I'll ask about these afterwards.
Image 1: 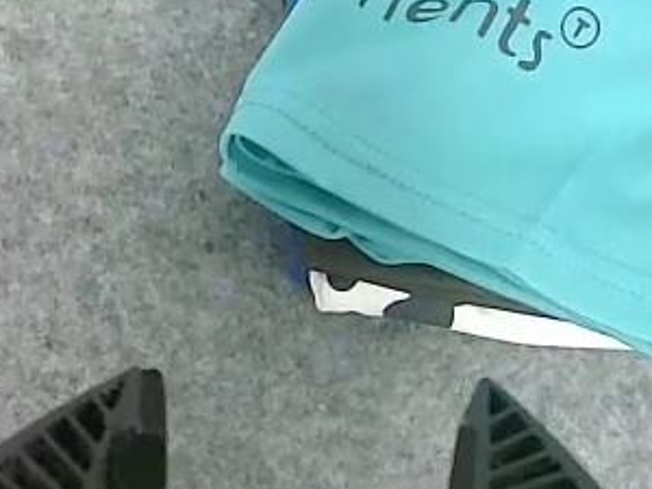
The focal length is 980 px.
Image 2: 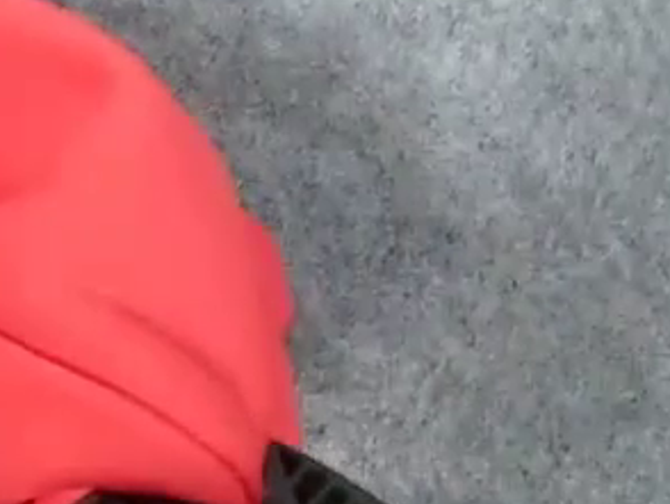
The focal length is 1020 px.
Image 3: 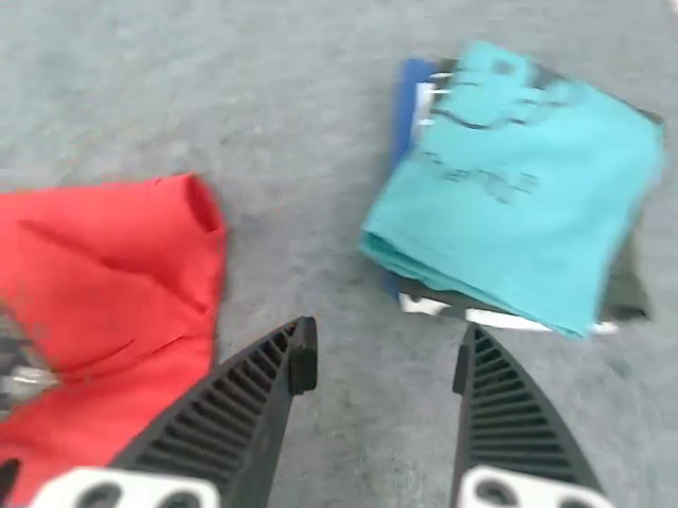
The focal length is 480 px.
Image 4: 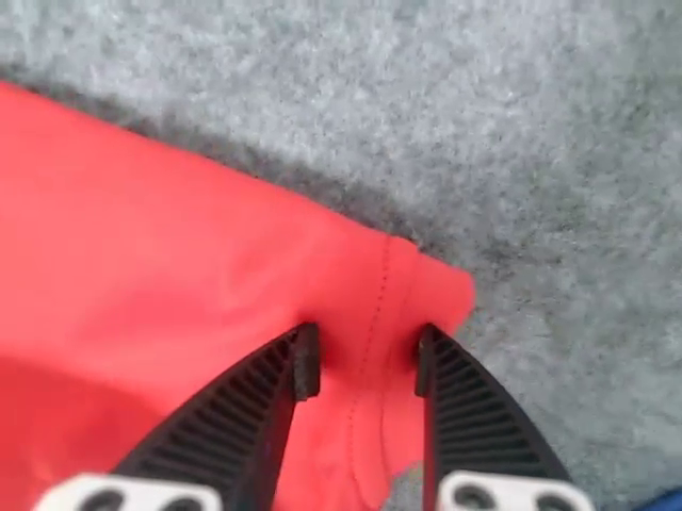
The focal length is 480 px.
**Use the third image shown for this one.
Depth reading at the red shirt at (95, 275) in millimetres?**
It's 280 mm away.

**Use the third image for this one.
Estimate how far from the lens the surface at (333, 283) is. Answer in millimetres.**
Somewhere near 319 mm.

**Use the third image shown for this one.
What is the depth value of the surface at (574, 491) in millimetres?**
Estimated at 73 mm.

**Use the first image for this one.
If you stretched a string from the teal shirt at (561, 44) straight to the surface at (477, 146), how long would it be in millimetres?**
Looks like 41 mm.

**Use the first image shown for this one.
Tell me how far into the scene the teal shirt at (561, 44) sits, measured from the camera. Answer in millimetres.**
That's 280 mm.

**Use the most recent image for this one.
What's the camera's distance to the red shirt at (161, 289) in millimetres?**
137 mm from the camera.

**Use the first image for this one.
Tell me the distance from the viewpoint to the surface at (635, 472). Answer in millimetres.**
About 324 mm from the camera.

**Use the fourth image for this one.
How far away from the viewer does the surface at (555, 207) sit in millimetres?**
About 145 mm.

